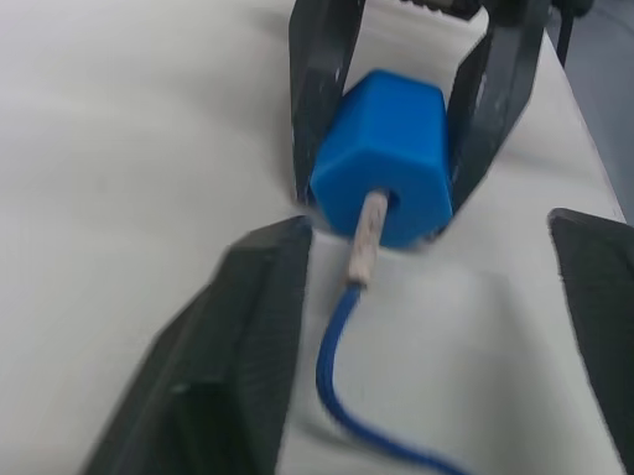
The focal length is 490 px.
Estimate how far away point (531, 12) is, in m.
0.120
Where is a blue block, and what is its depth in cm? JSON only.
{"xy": [384, 142], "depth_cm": 10.4}
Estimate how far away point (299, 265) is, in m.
0.079
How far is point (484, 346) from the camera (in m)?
0.113
